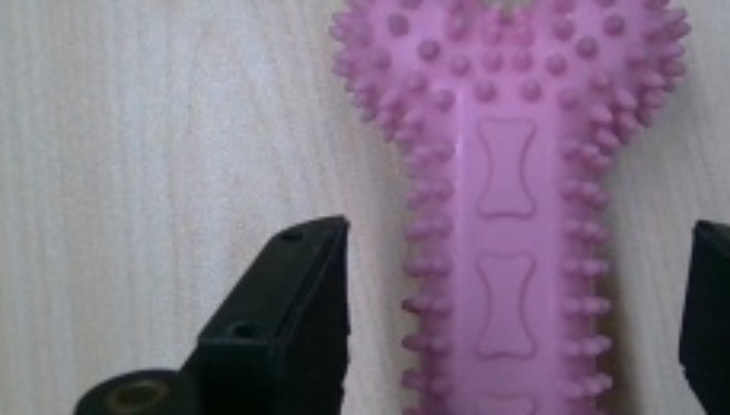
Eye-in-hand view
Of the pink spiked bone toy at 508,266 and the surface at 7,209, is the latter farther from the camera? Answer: yes
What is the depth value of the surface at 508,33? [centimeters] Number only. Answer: 11.0
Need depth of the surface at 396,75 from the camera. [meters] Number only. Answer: 0.113
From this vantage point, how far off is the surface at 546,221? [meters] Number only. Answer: 0.104
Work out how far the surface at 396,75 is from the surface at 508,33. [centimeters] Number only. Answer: 1.9
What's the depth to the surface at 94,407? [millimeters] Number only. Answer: 67
